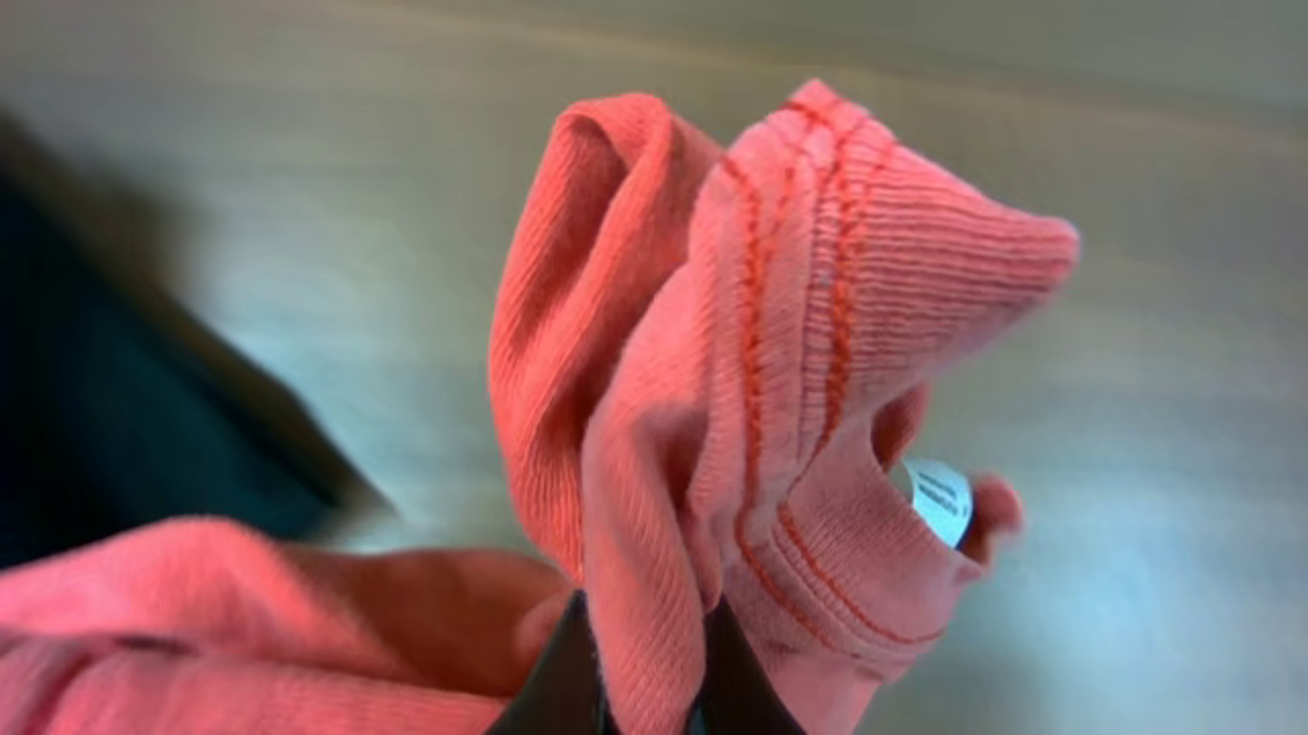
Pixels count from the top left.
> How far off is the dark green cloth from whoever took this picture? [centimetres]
24.2 cm
